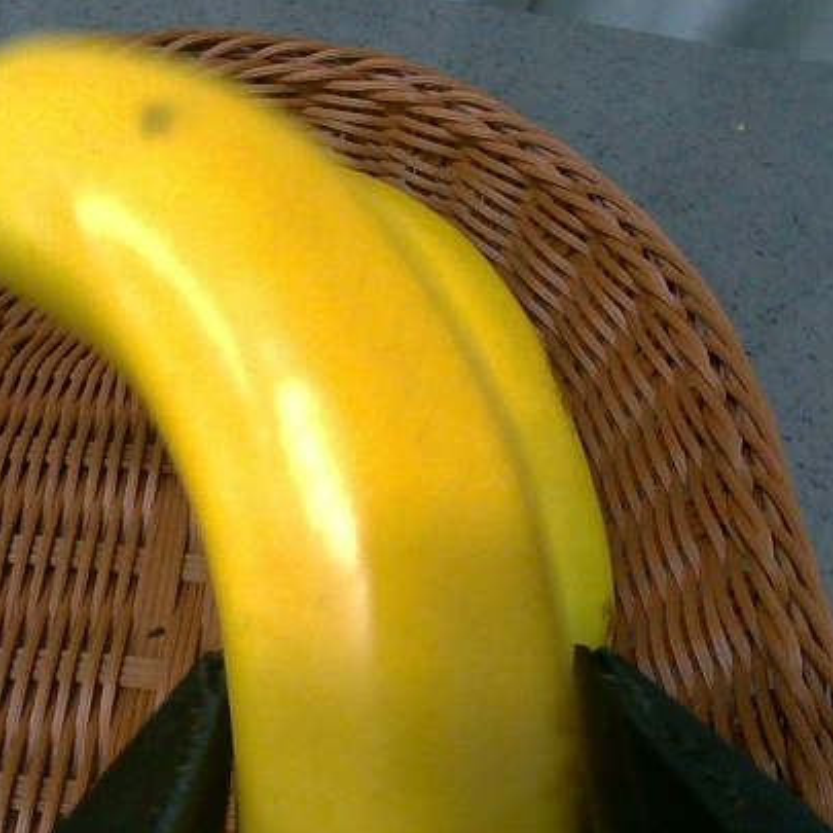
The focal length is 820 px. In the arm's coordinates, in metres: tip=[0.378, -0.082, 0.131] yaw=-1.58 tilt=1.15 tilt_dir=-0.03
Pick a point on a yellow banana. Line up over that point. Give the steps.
Yellow banana: pixel (348, 515)
Spot straight below the gripper: (373, 668)
Offset right in the picture ~ -0.006 m
Offset up in the picture ~ 0.006 m
Picture right, in the arm's axes = (cos(yaw), sin(yaw)) = (cos(-1.58), sin(-1.58)) = (-0.009, -1.000)
Picture up, in the arm's axes = (-sin(yaw), cos(yaw)) = (1.000, -0.009)
Move = offset right * picture right + offset up * picture up = -0.006 * (-0.009, -1.000) + 0.006 * (1.000, -0.009) = (0.006, 0.006) m
New position = tip + move = (0.378, -0.082) + (0.006, 0.006) = (0.384, -0.076) m
Length of the move = sqrt(0.006**2 + 0.006**2) = 0.008 m
Lined up before moving (within 0.02 m)? 0.008 < 0.02, so yes
